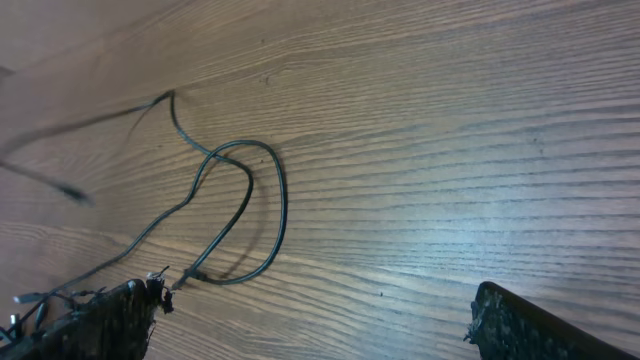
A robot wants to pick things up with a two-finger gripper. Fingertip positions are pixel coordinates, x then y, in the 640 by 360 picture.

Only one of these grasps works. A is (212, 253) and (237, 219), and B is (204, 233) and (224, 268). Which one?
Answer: B

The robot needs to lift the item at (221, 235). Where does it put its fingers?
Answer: [[213, 235], [223, 254]]

